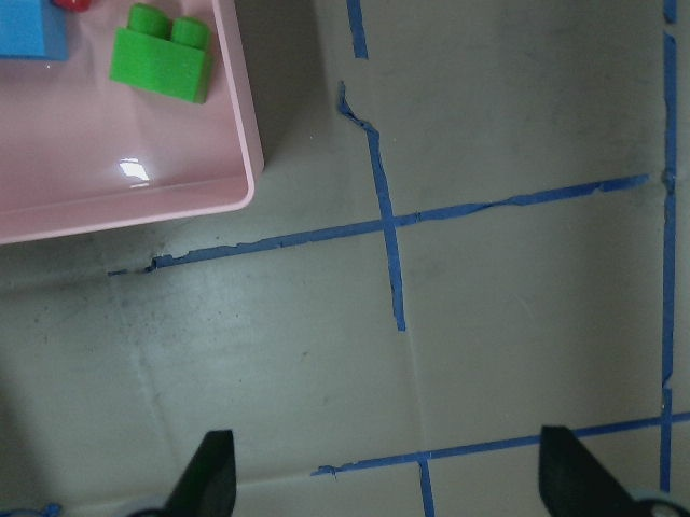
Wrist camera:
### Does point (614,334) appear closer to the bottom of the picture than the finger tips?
No.

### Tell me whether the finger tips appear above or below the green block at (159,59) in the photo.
In the photo, the finger tips are below the green block at (159,59).

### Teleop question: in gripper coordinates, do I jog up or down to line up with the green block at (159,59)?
To aim directly at the green block at (159,59), the end effector must shift, in its own frame, up.

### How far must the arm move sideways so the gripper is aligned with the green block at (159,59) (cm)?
14.7cm left to line up with the green block at (159,59).

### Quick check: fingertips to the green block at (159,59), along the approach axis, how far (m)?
About 0.211m along the axis.

